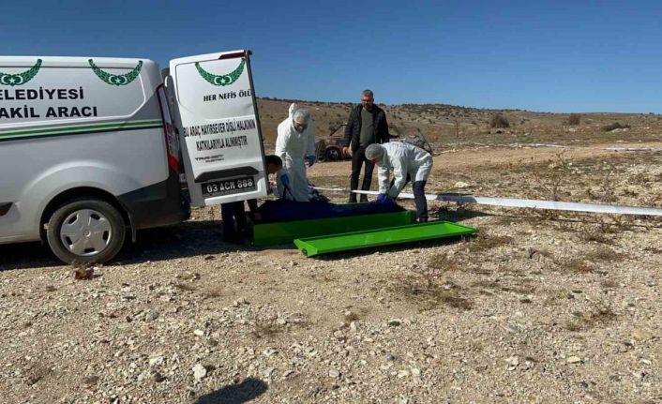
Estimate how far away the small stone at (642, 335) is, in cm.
394.6
